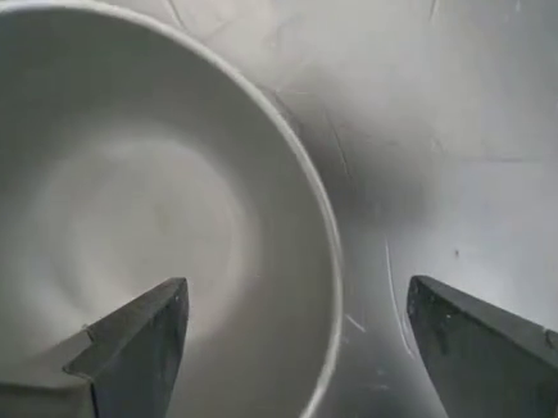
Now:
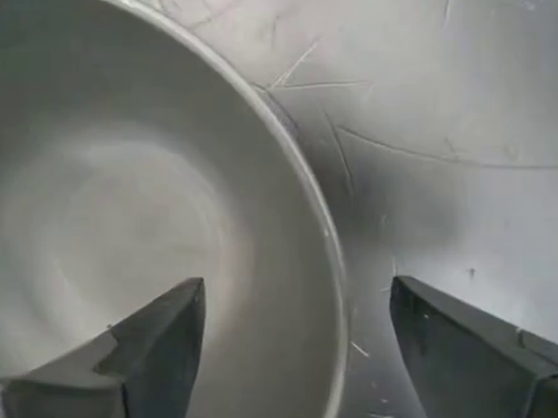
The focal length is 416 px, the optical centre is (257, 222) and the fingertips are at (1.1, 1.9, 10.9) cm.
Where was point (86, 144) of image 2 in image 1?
[113, 142]
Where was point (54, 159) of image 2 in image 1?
[84, 156]
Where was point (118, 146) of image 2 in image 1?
[141, 144]
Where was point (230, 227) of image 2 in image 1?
[241, 216]
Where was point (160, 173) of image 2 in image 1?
[179, 168]
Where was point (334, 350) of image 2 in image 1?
[328, 328]
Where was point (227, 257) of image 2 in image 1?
[238, 242]
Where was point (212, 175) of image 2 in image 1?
[225, 168]
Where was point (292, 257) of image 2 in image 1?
[296, 240]
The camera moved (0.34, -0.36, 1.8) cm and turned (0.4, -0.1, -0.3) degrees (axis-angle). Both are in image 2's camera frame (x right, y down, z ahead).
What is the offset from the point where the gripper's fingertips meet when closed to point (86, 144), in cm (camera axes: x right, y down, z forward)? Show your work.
Same point in image 1: (113, 142)
Lens distortion: small
Without the rotation = (113, 142) rotated by (-0.4, 0.1, 0.3) degrees = (114, 144)
Parallax in x = 114 - 86 = 28 px
Pixels from centre = 114 - 257 = -143 px
Depth = (focal length * move right - pixels from centre * move ahead) / parallax = (416 * 0.34 - (-143) * 1.8) / 28 = (141.44 - (-257.4)) / 28 = 398.84 / 28 = 14.2 cm
Right of the camera = (x - centre x) * depth / focal length = (86 - 257) * 14.2 / 416 = -5.8 cm
Down from the camera = (y - centre y) * depth / focal length = (144 - 222) * 14.2 / 416 = -2.7 cm
From the fingertips = (right, down, depth) - fingertips = (-5.8, -2.7, 14.2) - (1.1, 1.9, 10.9) = (-6.9, -4.6, 3.3) cm
Would closing now pinch that exact spot? no
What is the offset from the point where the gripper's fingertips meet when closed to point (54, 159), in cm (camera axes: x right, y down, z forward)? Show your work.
Same point in image 1: (84, 156)
Lens distortion: small
Without the rotation = (84, 156) rotated by (-0.4, 0.1, 0.3) degrees = (85, 158)
Parallax in x = 85 - 54 = 31 px
Pixels from centre = 85 - 257 = -172 px
Depth = (focal length * move right - pixels from centre * move ahead) / parallax = (416 * 0.34 - (-172) * 1.8) / 31 = (141.44 - (-309.6)) / 31 = 451.04 / 31 = 14.5 cm
Right of the camera = (x - centre x) * depth / focal length = (54 - 257) * 14.5 / 416 = -7.1 cm
Down from the camera = (y - centre y) * depth / focal length = (159 - 222) * 14.5 / 416 = -2.2 cm
From the fingertips = (right, down, depth) - fingertips = (-7.1, -2.2, 14.5) - (1.1, 1.9, 10.9) = (-8.2, -4.1, 3.6) cm
Would closing now pinch that exact spot? no
